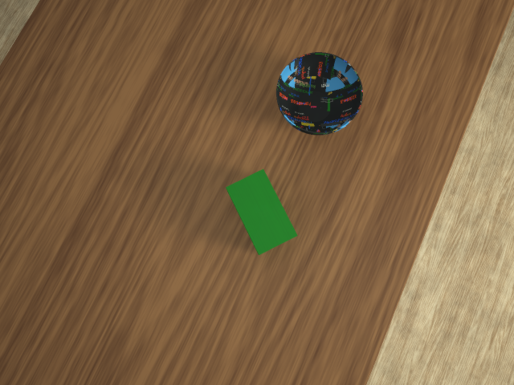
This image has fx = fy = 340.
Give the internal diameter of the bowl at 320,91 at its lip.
8 cm
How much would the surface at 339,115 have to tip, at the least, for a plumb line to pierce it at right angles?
44 deg
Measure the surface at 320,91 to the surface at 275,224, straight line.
16 cm
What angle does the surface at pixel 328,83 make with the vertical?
48 deg
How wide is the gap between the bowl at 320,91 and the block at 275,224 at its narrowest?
5 cm
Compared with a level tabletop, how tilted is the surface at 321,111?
0 deg
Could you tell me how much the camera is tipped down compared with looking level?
81 deg
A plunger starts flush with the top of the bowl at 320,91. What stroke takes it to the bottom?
3 cm
